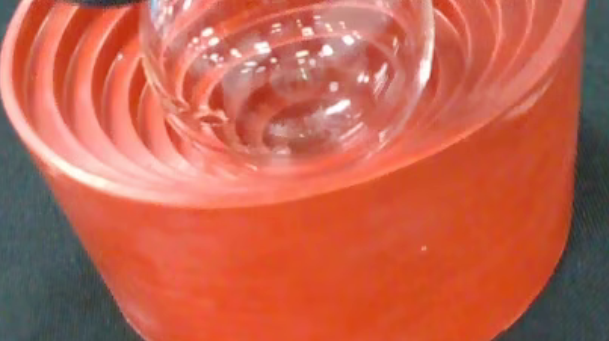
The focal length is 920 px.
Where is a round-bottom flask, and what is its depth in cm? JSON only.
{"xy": [287, 46], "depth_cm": 14.5}
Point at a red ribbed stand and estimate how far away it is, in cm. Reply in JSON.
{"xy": [330, 285], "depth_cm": 13.3}
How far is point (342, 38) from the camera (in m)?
0.14
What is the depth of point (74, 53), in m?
0.17
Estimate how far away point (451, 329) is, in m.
0.15
